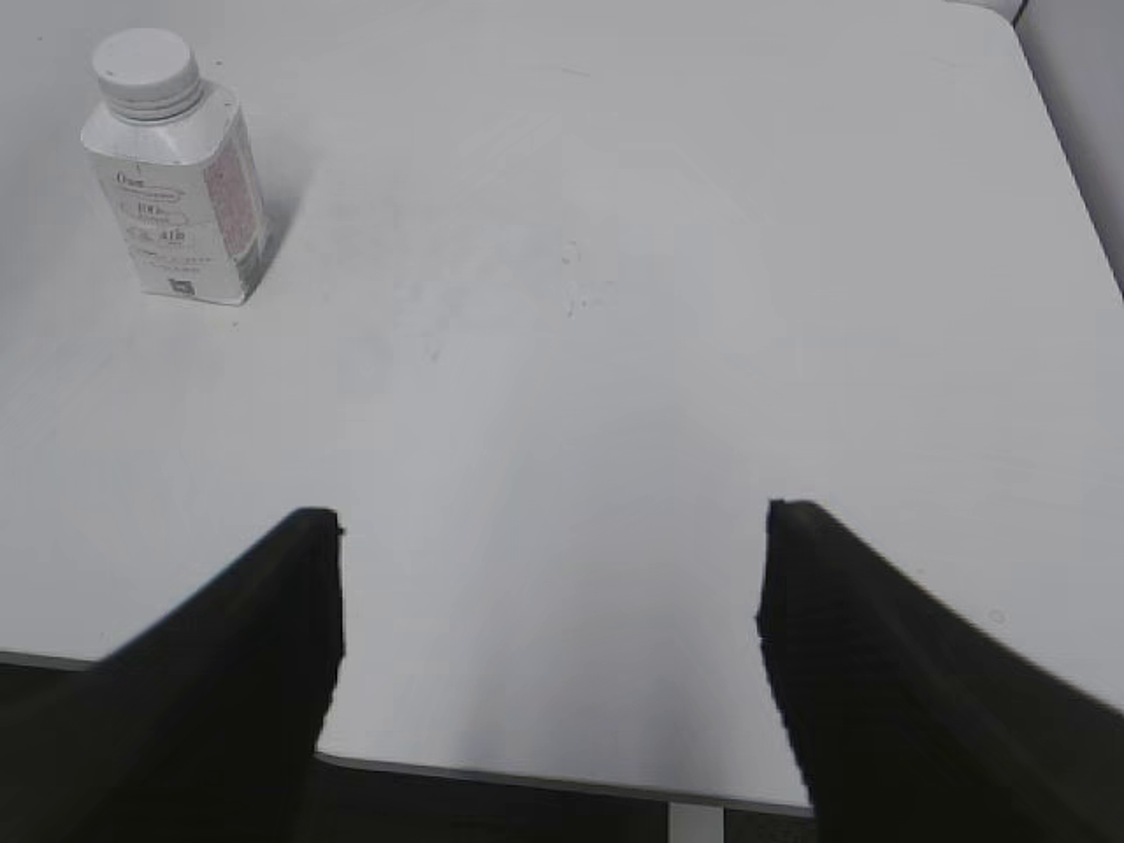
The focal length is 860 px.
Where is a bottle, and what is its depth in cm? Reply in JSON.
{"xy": [174, 204], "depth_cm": 38.8}
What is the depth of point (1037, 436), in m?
0.44
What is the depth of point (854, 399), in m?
0.44
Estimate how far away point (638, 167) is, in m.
0.54
